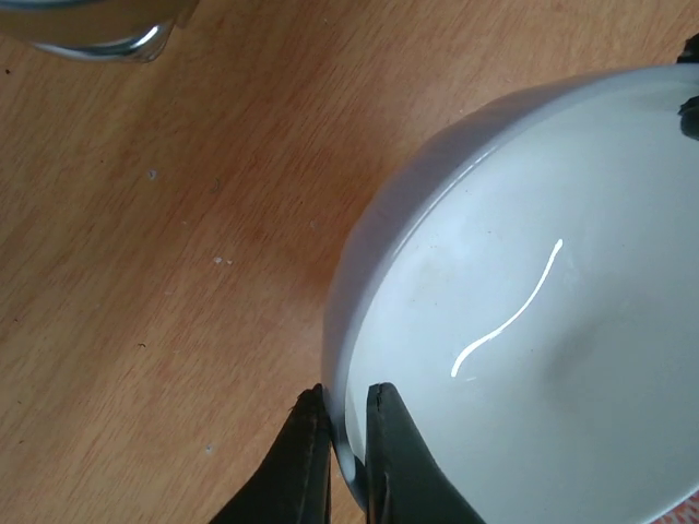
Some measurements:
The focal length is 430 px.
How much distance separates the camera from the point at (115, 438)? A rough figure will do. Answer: The depth is 17 centimeters.
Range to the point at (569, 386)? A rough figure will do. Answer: I'd say 14 centimeters.
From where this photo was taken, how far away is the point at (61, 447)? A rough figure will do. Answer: The point at (61, 447) sits about 16 centimeters away.
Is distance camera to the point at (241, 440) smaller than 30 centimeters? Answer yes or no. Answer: Yes.
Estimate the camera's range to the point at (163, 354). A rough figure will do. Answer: The camera is 16 centimeters from the point at (163, 354).
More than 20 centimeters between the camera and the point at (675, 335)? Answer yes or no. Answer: No.
